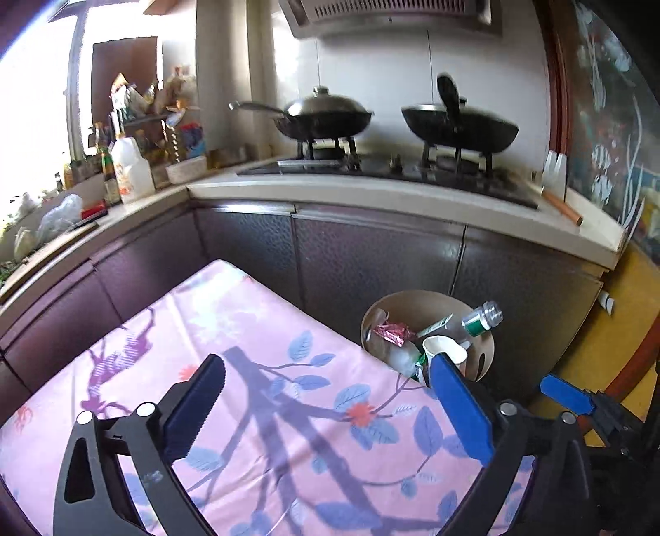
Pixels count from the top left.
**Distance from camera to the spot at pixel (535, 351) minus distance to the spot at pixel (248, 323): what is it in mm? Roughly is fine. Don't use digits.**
One hundred seventeen millimetres.

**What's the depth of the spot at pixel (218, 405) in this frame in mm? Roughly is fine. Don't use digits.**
Two hundred thirty-five millimetres.

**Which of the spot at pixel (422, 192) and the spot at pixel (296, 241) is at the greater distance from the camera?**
The spot at pixel (296, 241).

